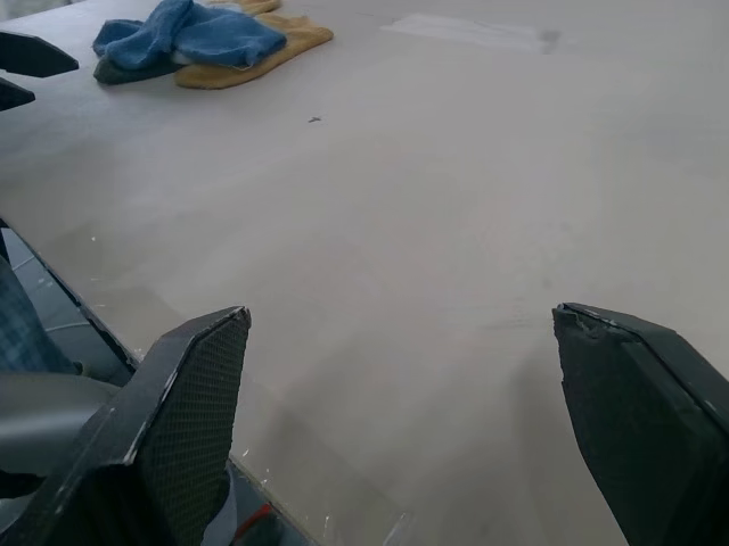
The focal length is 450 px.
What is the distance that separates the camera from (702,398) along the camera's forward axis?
0.197ft

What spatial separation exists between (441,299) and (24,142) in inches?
13.46

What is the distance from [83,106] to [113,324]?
27.0cm

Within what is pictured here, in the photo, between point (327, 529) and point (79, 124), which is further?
point (79, 124)

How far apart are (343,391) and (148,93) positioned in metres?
0.34

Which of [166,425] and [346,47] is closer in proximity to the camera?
[166,425]

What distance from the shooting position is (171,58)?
389mm

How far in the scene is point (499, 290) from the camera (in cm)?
16.0

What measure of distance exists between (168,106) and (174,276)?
206 mm

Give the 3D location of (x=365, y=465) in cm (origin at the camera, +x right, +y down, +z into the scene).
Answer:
(0.2, 5.4, 12.3)

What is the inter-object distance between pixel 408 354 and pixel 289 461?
0.162 ft

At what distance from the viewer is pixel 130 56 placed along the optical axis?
38.3cm

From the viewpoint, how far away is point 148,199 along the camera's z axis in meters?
0.25

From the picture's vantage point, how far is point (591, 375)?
0.272 feet

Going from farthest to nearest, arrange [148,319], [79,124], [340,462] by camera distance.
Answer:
[79,124]
[148,319]
[340,462]

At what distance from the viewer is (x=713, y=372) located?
6.5 centimetres

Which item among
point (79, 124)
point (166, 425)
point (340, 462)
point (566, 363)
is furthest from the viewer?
point (79, 124)

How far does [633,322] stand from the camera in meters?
0.08

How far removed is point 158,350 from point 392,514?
0.247ft

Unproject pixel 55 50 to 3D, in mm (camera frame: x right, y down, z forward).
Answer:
(-227, -167, 333)

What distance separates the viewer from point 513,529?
101 mm

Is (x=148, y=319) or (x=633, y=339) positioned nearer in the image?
(x=633, y=339)

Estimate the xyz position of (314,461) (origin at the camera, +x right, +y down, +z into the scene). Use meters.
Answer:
(-0.012, 0.054, 0.127)
